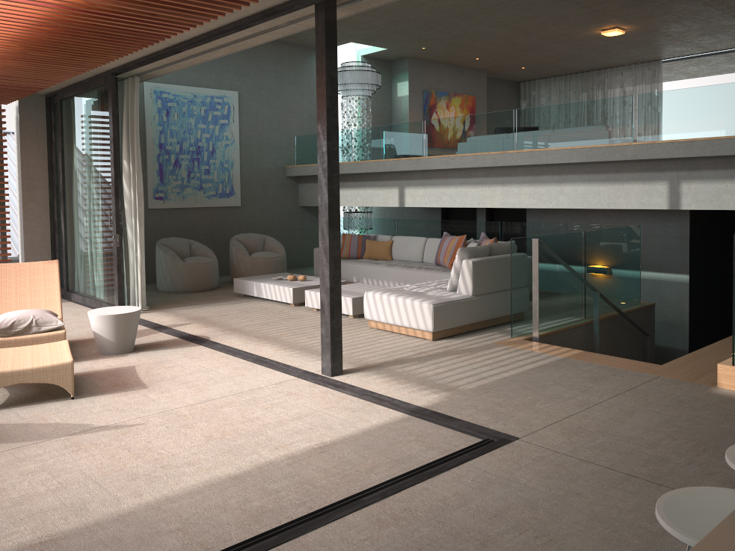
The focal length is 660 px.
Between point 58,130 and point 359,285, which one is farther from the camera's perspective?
point 58,130

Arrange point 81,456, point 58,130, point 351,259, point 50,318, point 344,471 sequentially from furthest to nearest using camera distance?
1. point 351,259
2. point 58,130
3. point 50,318
4. point 81,456
5. point 344,471

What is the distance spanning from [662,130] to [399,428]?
514 centimetres

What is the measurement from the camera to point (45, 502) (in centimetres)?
330

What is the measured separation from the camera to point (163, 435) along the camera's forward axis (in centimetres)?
415

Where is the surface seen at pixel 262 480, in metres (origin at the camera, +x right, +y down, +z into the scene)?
(-0.54, 1.05, 3.49)

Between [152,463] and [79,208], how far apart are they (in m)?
6.10

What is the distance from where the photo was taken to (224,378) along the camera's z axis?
17.6ft

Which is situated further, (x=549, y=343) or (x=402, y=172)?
(x=402, y=172)

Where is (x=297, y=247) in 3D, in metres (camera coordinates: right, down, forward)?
(-1.35, -0.56, 12.83)

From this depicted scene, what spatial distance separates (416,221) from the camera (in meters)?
11.2

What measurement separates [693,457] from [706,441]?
294 mm

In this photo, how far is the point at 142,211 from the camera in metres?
8.31

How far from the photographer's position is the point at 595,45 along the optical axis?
12.8 m

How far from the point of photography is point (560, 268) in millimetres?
7046

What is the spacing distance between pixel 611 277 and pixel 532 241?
1943 mm

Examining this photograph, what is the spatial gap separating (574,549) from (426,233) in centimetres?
845

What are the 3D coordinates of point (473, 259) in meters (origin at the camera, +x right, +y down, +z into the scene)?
(1.08, -0.16, 6.74)

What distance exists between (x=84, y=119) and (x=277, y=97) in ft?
14.5

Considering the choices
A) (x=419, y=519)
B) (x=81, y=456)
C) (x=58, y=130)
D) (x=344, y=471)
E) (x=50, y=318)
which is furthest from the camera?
(x=58, y=130)

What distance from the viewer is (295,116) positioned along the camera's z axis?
12518 millimetres

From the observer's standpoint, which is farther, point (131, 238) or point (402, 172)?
point (402, 172)

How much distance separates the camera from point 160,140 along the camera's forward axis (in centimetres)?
1074
